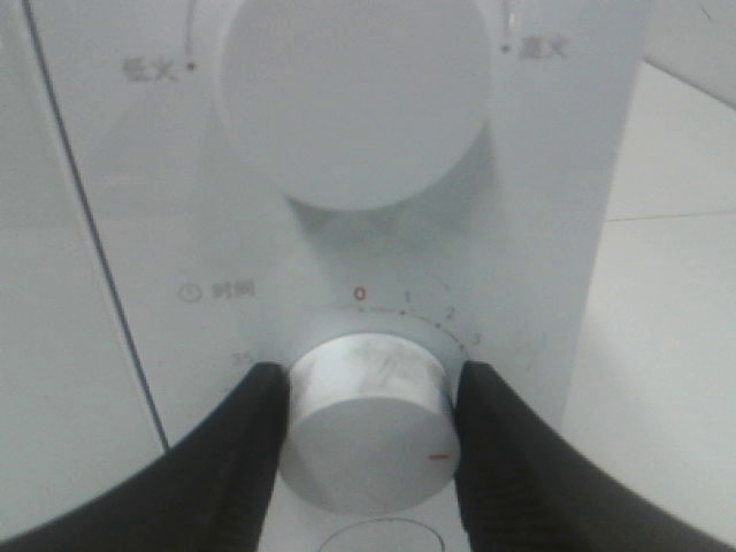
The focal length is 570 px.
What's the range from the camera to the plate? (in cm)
no plate visible

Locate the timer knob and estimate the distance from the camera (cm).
[365, 443], 10.7 centimetres

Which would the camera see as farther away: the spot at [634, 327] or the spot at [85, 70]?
the spot at [634, 327]

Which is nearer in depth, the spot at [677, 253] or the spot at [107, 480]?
the spot at [107, 480]

